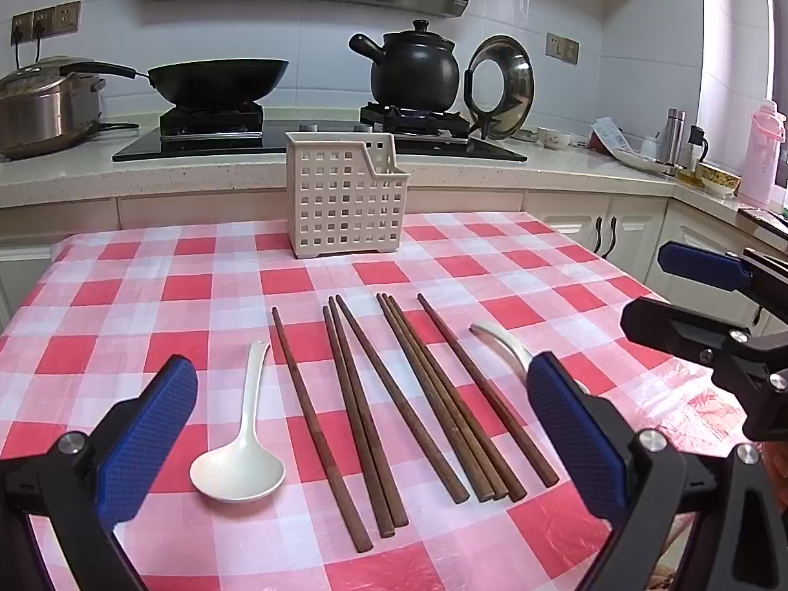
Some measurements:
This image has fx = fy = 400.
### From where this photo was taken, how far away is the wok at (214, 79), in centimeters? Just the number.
66.9

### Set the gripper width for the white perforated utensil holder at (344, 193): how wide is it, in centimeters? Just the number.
15.0

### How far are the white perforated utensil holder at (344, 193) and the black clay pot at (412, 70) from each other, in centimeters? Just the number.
47.8

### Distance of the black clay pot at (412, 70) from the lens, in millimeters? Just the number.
810

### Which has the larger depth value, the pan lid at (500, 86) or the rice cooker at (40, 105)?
pan lid

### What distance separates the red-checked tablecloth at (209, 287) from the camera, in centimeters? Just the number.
41.7

